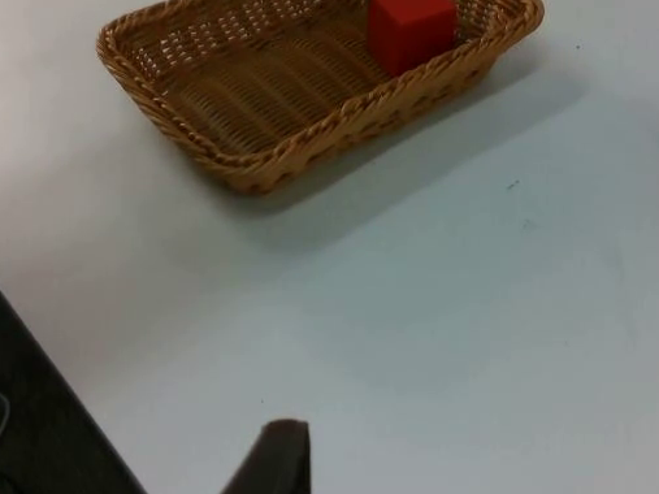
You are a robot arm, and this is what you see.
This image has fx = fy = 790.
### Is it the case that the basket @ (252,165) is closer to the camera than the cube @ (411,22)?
yes

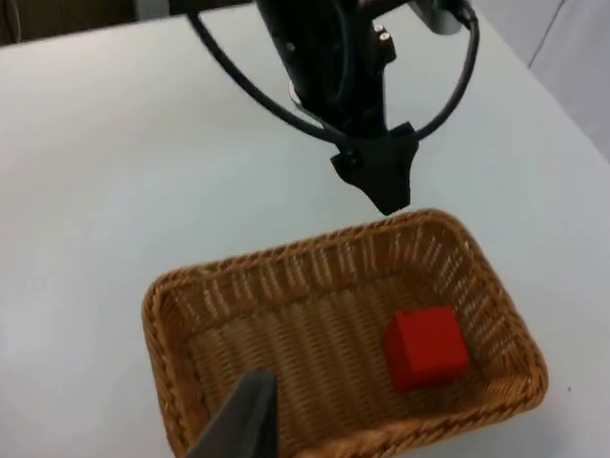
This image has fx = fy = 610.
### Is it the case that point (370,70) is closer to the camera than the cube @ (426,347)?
yes

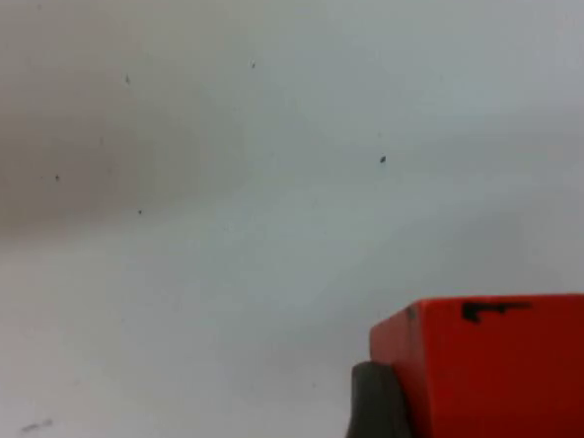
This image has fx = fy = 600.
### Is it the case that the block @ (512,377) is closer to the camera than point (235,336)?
yes

